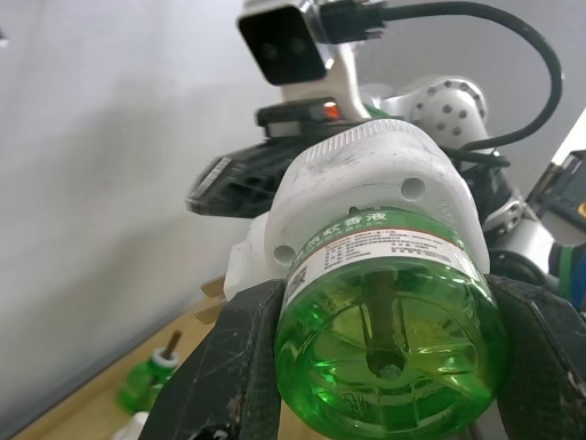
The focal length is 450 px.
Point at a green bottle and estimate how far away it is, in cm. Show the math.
Pixel: (393, 342)
Endpoints: (278, 329), (504, 329)
Size in pixels = 504 - 278 = 226 px
Physical size ~ 4.0 cm
Distance = focal length * physical size / size in pixels = 450 * 4.0 / 226 = 8.0 cm
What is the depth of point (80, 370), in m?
0.39
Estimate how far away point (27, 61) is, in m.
0.23
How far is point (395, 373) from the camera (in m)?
0.08
